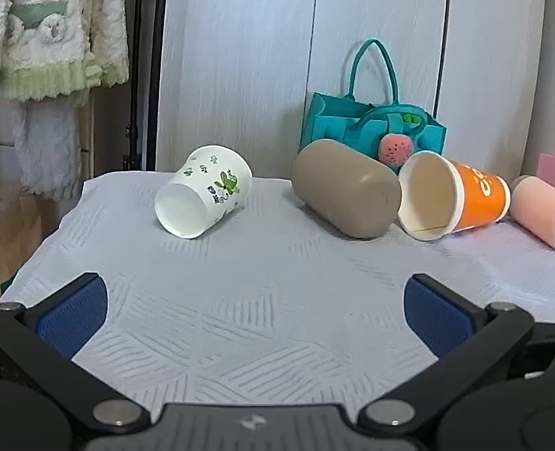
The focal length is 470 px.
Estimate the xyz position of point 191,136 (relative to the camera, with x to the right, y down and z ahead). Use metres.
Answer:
(-0.200, -0.206, 1.058)

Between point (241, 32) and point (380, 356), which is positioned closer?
point (380, 356)

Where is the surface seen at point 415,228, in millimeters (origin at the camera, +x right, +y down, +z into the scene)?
(148, 6, 483)

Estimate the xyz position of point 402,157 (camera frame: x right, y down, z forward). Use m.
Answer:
(0.256, -0.134, 0.923)

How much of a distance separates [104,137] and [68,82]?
0.564 meters

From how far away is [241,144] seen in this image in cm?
108.7

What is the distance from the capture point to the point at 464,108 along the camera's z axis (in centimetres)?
116.7

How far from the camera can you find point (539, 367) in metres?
0.087

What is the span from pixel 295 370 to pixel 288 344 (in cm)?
2.6

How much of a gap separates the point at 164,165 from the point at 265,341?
0.858m

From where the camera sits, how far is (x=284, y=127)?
109.2 cm

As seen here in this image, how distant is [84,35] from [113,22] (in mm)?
207

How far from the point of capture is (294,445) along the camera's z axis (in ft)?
0.190

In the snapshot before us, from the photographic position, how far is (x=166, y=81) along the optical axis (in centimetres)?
99.7

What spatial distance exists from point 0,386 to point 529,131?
1.485 metres

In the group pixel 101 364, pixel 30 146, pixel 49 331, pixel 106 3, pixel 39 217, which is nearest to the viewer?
pixel 49 331

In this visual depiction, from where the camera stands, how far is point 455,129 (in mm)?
1186

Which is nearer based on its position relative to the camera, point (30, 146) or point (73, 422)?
point (73, 422)

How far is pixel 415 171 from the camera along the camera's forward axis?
1.572 feet

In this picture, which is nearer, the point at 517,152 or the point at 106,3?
the point at 106,3

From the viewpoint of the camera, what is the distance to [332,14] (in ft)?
3.298

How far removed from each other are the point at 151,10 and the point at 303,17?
1.242 ft

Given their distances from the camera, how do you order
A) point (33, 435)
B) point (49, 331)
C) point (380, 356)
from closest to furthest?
point (33, 435) → point (49, 331) → point (380, 356)
